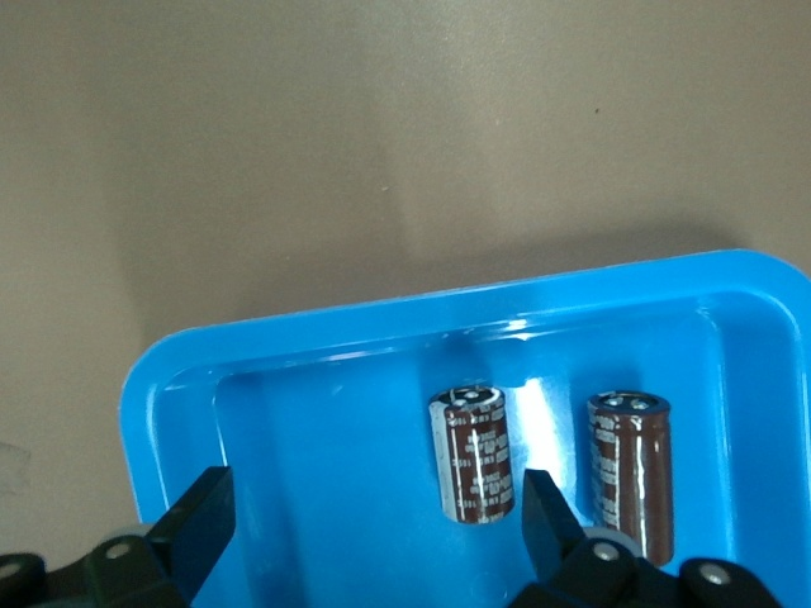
Operator: Along the tool's pointing axis, how far past the tip is the tray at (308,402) in mm?
Robot: Roughly 49 mm.
Operator: Along the tool's pointing axis, how far past the tip is the capacitor at (469,414) in mm?
Robot: Roughly 17 mm.
Operator: Point the gripper at the tray: going by the camera picture, up or down?
Robot: Go up to aim at the tray.
Operator: With respect to the gripper, is the tray located on the left or on the right?
Robot: From what I can see, left.
Operator: Estimate the sideways and vertical offset of the capacitor at (469,414) from the gripper's line of sight. Use mm.
Robot: About 32 mm right and 23 mm up.
